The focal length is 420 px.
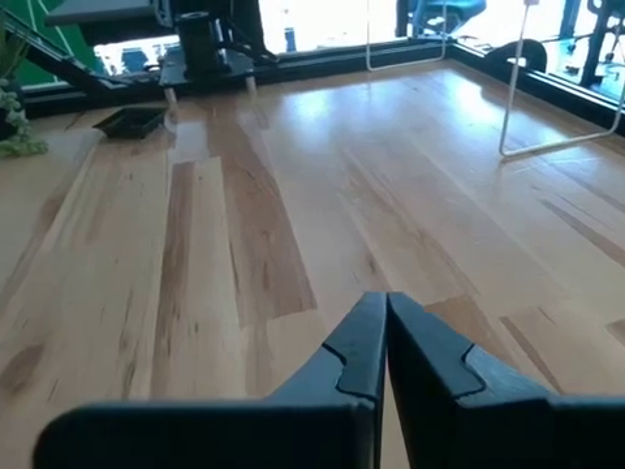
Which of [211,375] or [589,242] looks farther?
[589,242]

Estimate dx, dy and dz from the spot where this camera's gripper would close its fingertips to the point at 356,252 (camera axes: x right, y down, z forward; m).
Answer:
(0.009, -0.007, 0.168)

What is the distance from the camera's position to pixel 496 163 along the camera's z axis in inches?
13.91

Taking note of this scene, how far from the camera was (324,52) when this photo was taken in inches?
25.25

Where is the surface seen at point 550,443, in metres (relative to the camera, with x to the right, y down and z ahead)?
(0.021, 0.018, 0.035)

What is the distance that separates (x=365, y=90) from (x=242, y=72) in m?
0.169

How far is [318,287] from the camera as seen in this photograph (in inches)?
9.90

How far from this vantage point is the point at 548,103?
1.492 feet

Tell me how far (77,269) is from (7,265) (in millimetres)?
54

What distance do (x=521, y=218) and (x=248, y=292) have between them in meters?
0.192

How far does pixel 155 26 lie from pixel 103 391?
0.910 meters

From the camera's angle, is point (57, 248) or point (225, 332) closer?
point (225, 332)

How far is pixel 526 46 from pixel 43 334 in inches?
23.39

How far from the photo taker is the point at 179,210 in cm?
34.3

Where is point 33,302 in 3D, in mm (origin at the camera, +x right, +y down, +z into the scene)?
(-167, 41, 268)

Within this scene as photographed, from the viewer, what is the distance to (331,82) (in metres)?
0.587

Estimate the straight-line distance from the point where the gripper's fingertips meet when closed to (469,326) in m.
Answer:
0.125

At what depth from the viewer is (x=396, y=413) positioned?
0.590 feet

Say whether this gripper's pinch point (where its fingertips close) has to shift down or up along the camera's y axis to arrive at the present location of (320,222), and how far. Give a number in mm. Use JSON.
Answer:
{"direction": "up", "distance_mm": 28}

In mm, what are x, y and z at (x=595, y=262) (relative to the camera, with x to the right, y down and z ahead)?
(170, 17, 240)

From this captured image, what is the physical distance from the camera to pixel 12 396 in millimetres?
213

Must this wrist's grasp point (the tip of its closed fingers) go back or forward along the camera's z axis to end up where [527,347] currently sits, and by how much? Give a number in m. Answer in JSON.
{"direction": "forward", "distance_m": 0.090}

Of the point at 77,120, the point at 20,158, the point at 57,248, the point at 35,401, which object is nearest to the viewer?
the point at 35,401

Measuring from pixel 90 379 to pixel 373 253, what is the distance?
16.8 centimetres

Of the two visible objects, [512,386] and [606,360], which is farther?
[606,360]

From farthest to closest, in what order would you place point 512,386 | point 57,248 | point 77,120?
1. point 77,120
2. point 57,248
3. point 512,386

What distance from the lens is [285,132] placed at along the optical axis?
457mm
